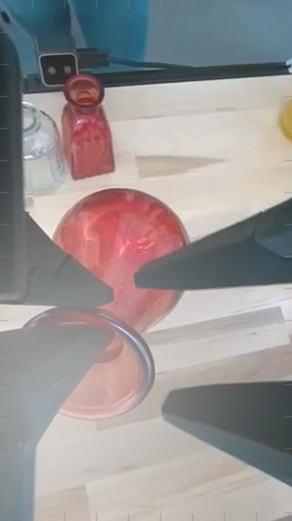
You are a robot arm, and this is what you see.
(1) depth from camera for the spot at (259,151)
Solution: Close to 46.6cm.
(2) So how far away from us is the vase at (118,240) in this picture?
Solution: I'd estimate 14.3cm.
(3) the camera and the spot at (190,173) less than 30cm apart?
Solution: No
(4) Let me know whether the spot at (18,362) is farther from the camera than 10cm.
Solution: No
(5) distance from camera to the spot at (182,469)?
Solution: It's about 34.8cm away.
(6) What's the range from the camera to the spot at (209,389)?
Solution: 11.3cm or so.
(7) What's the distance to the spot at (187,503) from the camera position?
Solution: Estimated at 33.9cm.
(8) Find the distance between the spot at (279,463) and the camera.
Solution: It's about 8.8cm away.
